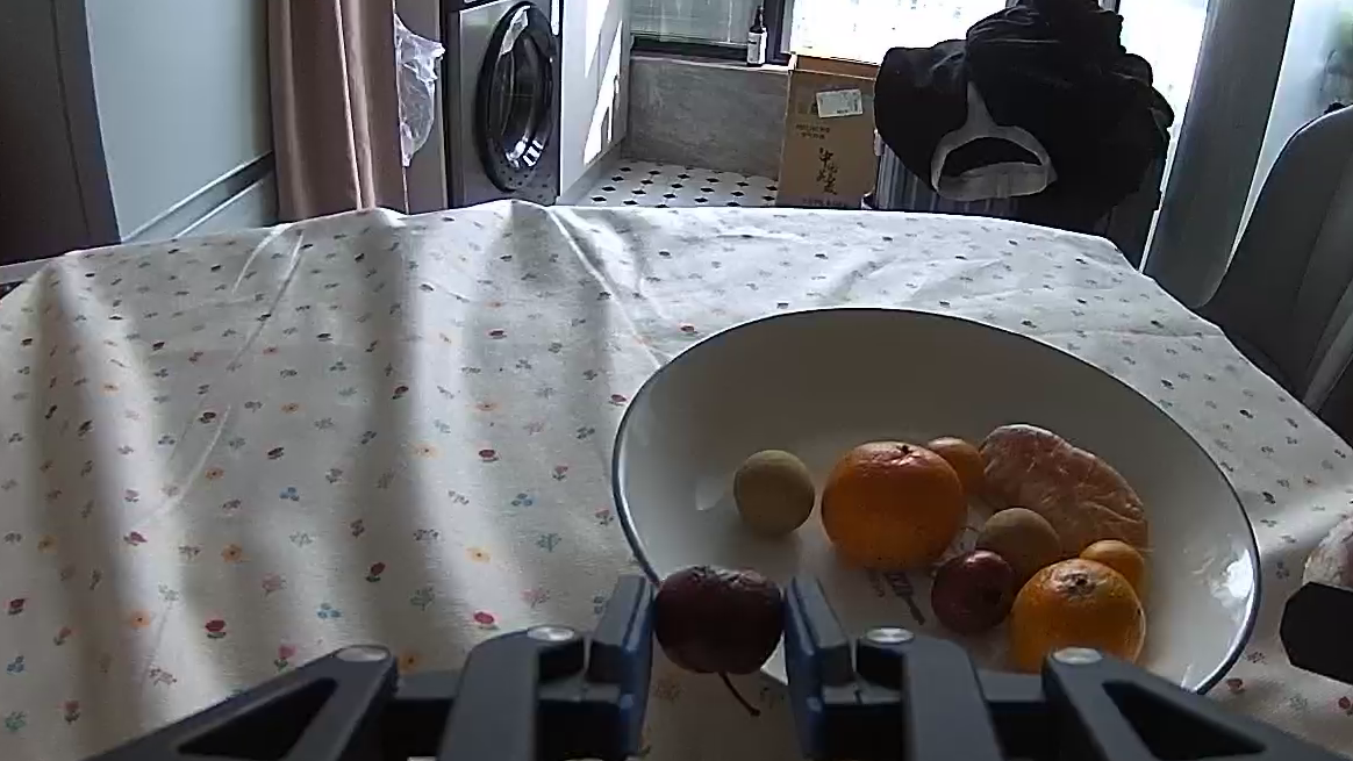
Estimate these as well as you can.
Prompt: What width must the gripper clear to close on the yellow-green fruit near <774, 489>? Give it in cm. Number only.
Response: 2.5

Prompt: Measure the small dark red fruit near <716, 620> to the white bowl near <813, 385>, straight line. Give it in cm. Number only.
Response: 19.9

